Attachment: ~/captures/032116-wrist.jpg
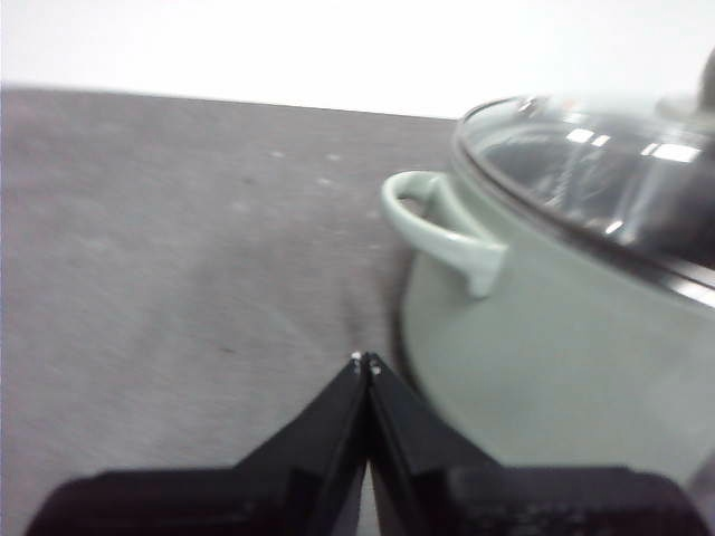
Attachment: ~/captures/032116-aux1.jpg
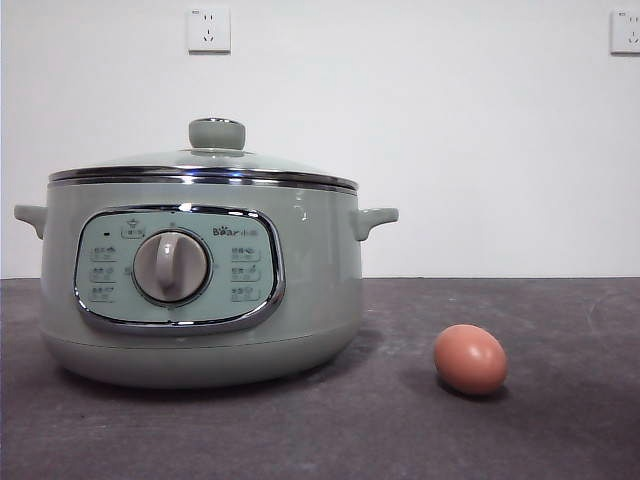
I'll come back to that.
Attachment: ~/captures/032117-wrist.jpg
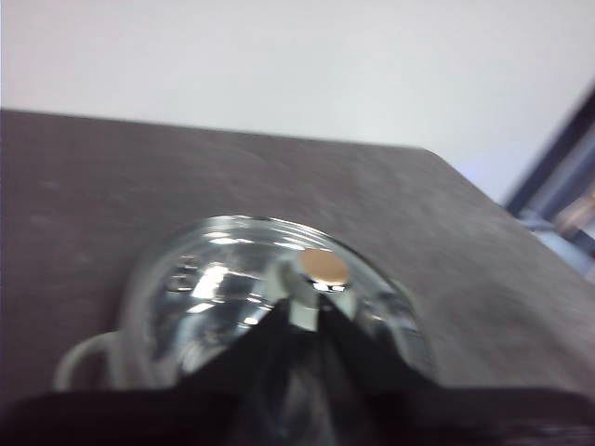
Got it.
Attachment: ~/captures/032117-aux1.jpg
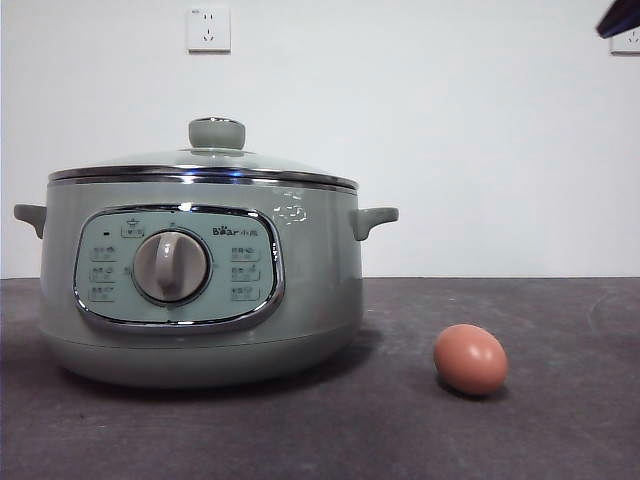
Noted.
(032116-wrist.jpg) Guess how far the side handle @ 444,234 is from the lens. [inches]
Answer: 7.7
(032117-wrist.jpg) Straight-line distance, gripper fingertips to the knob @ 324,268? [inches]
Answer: 5.9
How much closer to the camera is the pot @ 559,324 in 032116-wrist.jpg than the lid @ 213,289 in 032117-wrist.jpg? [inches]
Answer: 6.1
